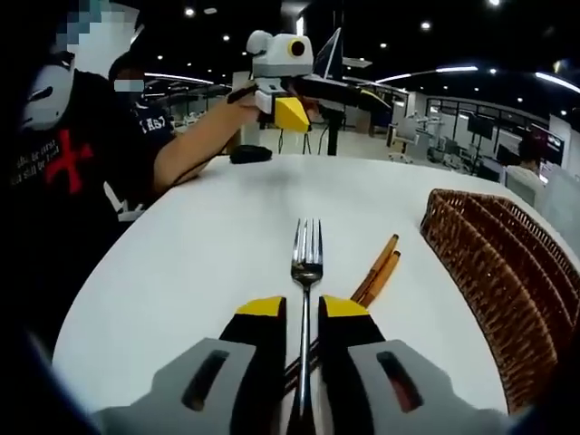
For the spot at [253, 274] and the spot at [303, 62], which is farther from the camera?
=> The spot at [303, 62].
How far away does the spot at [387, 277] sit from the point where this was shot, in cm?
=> ~13.5 cm.
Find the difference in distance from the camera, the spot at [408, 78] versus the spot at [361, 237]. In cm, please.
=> ~357.9 cm.
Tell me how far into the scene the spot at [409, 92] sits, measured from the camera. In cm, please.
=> ~418.7 cm.
